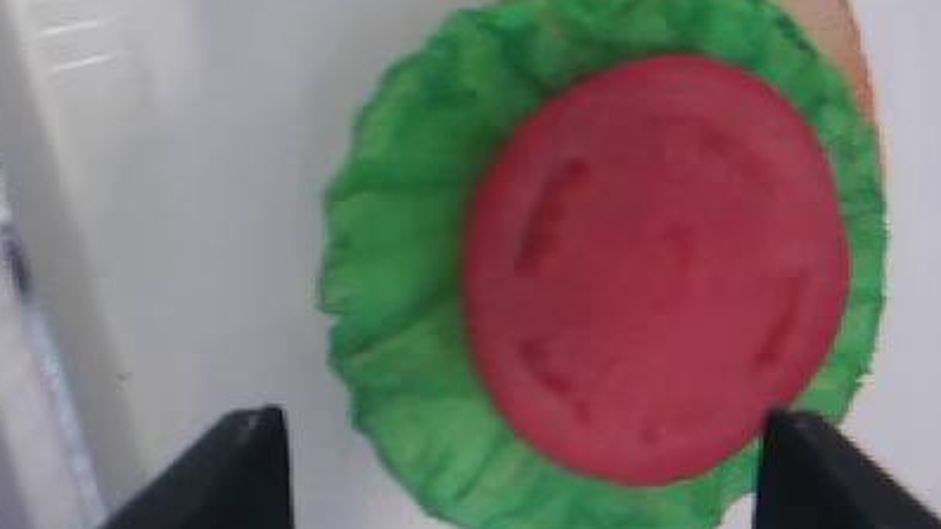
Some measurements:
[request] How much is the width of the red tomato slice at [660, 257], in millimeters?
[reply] Something like 72mm.
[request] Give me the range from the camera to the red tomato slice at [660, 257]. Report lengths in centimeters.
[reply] Roughly 20.4cm.
